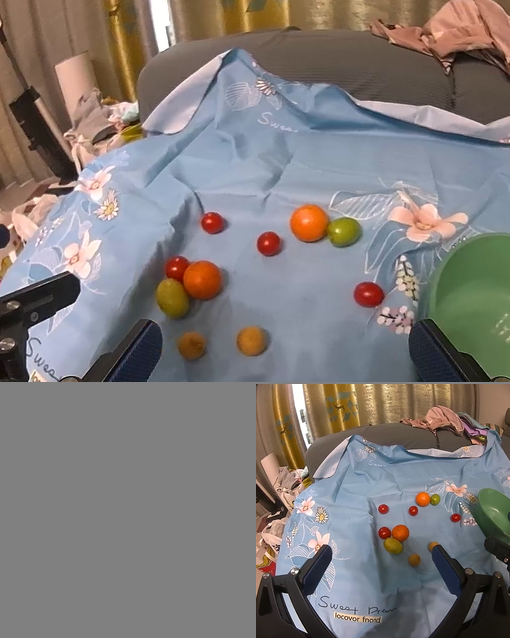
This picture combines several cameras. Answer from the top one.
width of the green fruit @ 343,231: 4 cm
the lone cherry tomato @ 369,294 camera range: 28 cm
